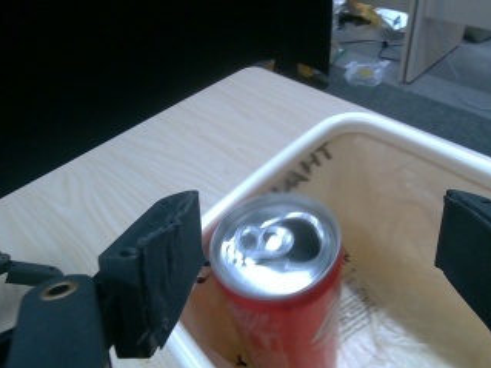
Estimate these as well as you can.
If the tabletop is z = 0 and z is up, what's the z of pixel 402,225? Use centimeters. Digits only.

7.7

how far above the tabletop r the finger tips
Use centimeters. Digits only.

17.7

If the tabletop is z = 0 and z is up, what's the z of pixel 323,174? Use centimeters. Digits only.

11.2

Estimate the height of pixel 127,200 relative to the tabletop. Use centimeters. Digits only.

0.0

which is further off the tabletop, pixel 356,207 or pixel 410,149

pixel 410,149

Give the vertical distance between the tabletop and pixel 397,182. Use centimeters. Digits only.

11.1

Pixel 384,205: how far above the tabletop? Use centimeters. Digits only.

8.8

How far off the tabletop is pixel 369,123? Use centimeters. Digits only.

14.5

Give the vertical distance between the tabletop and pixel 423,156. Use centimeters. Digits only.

13.6

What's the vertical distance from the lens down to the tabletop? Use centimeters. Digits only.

26.2

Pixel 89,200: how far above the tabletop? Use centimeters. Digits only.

0.0

